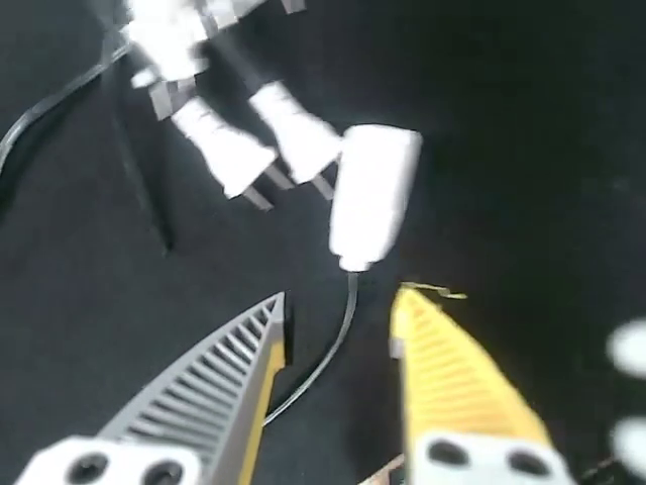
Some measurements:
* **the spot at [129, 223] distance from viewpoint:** 207 millimeters
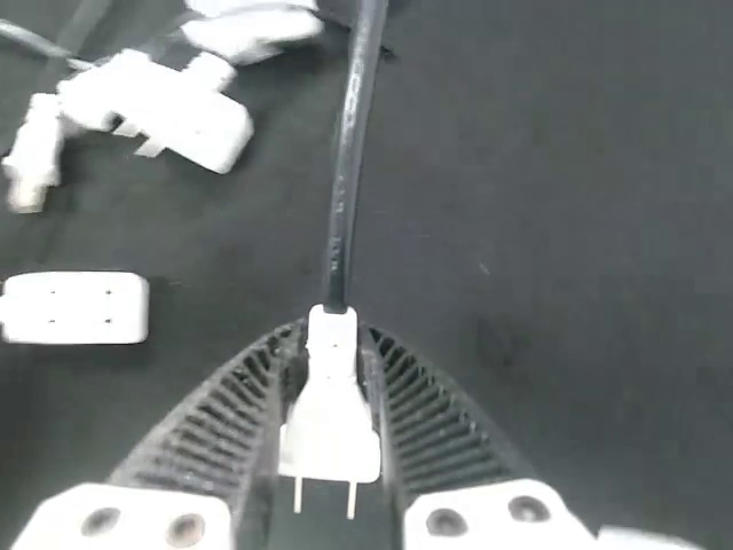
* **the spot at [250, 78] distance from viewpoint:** 250 millimeters
